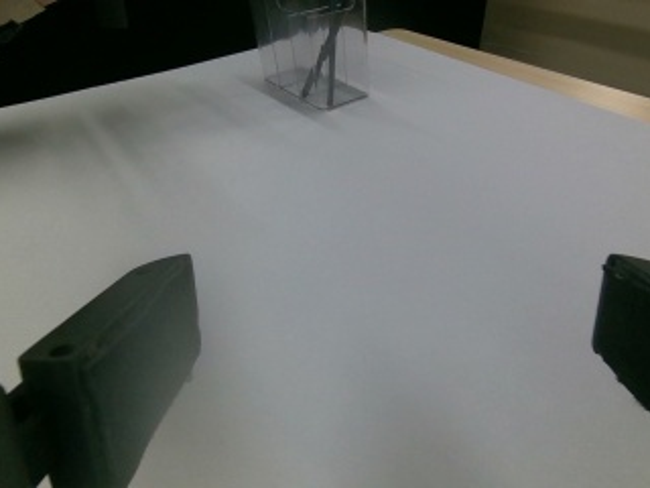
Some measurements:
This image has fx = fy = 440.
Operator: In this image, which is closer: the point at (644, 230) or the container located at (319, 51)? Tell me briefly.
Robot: Going with the point at (644, 230).
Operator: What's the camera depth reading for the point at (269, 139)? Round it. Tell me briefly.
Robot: Roughly 39 centimeters from the viewpoint.
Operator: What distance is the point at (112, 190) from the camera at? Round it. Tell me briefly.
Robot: Around 35 centimeters.
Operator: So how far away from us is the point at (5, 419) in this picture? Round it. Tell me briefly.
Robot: Looks like 5 centimeters.
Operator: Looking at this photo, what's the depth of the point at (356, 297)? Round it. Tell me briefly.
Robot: Around 24 centimeters.
